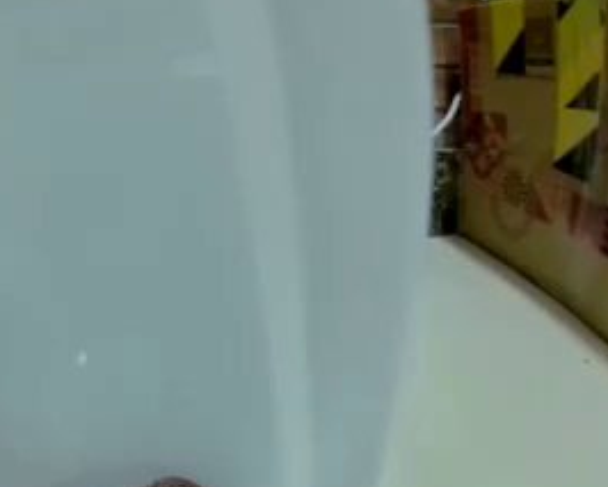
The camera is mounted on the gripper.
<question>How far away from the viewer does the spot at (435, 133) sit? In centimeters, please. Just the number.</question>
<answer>49.7</answer>
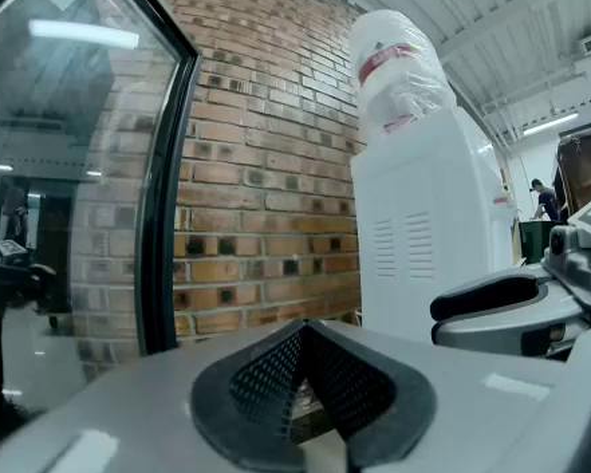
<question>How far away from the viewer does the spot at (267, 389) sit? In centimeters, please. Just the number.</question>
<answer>7.6</answer>
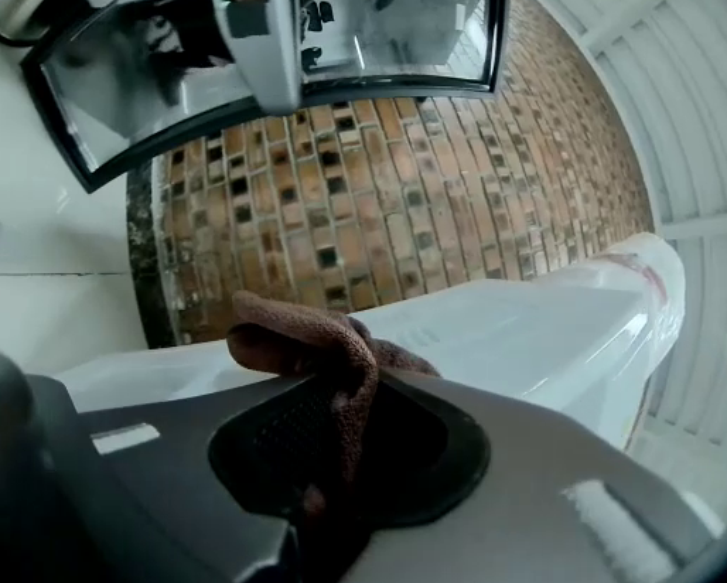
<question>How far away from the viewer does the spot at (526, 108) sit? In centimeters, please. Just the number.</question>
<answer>48.5</answer>
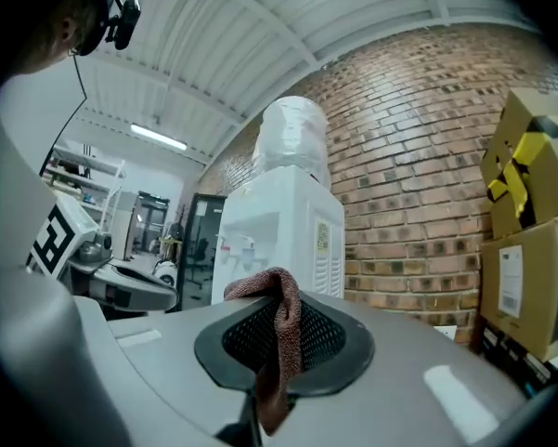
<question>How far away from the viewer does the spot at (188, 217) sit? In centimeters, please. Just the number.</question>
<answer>89.9</answer>
